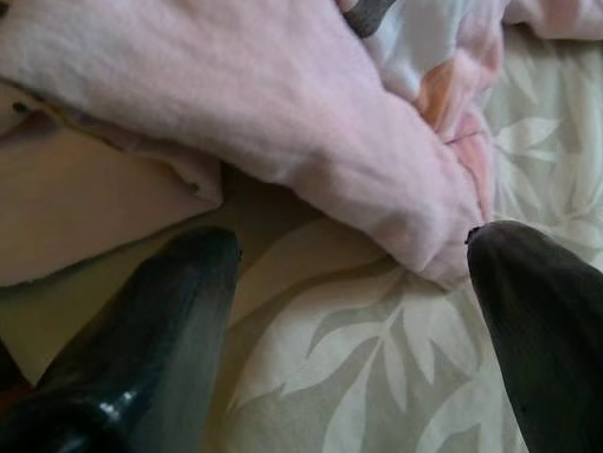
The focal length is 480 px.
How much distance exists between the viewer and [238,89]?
0.078 meters

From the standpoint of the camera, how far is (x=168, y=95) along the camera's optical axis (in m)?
0.072

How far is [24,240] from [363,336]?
4.17 inches

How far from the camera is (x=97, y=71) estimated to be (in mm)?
69

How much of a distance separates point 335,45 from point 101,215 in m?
0.081

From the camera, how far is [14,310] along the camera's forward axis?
6.14 inches

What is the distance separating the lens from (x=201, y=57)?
7.6cm

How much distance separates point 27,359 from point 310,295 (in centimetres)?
9.5

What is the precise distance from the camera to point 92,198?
5.17 inches

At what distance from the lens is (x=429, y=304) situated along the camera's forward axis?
0.542ft

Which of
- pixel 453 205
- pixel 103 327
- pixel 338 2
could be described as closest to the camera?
pixel 103 327

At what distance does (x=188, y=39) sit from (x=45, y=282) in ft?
0.354

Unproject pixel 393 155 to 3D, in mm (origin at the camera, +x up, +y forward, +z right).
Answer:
(16, 105, 21)

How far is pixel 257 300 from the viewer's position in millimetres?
149

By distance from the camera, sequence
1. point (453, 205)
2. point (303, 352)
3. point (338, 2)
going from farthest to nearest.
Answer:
point (303, 352), point (453, 205), point (338, 2)

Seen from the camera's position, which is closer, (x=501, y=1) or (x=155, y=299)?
(x=155, y=299)

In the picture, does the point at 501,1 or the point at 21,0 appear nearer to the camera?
the point at 21,0

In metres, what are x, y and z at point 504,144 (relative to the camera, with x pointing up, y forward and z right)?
(0.033, 0.186, 0.082)

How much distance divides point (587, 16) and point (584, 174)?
66mm

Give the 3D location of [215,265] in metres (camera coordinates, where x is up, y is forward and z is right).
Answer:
(-0.007, 0.088, -0.016)

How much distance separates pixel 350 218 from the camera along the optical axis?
0.341 ft

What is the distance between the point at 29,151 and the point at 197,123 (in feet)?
0.248

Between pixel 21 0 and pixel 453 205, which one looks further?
pixel 453 205
